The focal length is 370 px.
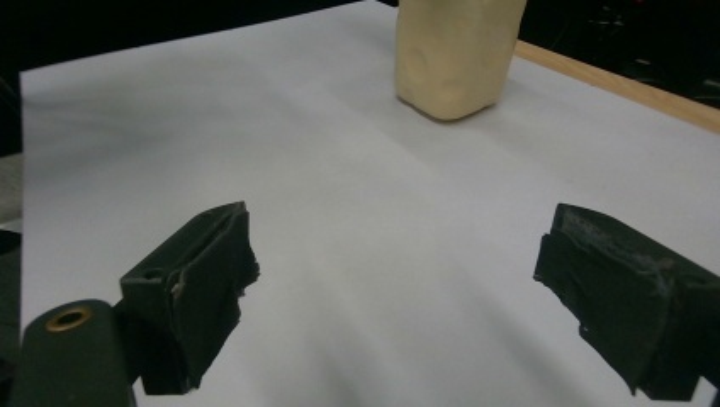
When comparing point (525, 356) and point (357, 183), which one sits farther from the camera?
point (357, 183)

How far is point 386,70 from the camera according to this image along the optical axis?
0.42 m

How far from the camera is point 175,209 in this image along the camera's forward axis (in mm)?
258

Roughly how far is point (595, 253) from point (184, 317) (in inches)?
3.25

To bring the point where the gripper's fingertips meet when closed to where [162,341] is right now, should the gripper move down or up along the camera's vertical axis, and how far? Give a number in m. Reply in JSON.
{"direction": "down", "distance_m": 0.018}

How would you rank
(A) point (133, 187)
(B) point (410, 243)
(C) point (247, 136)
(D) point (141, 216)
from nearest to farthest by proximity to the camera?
(B) point (410, 243), (D) point (141, 216), (A) point (133, 187), (C) point (247, 136)

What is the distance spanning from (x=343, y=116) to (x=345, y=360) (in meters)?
0.23

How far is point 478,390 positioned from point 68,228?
27.2cm

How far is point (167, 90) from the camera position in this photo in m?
0.39

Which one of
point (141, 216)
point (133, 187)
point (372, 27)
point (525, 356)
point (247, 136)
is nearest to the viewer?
point (525, 356)

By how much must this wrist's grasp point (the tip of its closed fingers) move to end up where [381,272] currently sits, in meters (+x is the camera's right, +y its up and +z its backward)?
(0.004, -0.034, -0.103)

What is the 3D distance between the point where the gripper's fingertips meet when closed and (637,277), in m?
0.06

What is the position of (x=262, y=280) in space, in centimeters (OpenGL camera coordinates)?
(-5.6, -4.5, -21.3)

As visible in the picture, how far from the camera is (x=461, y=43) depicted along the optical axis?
280 mm

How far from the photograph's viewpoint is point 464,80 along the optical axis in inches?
11.90

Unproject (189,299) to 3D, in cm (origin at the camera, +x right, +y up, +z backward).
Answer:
(-3.1, -1.7, -6.6)

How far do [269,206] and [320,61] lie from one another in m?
0.25

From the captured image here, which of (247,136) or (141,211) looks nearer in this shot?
(141,211)

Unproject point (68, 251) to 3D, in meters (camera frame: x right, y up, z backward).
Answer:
(-0.184, -0.031, -0.232)

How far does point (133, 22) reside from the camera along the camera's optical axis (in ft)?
1.97

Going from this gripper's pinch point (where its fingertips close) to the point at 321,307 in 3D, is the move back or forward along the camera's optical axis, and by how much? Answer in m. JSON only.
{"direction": "forward", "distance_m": 0.087}

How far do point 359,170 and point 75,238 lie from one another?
198 mm

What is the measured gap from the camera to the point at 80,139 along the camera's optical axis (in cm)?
32.7

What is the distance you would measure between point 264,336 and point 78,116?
1.052ft

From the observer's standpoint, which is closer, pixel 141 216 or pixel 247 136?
pixel 141 216

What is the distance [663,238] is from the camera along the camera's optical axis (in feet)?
0.76

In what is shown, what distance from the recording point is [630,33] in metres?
1.51
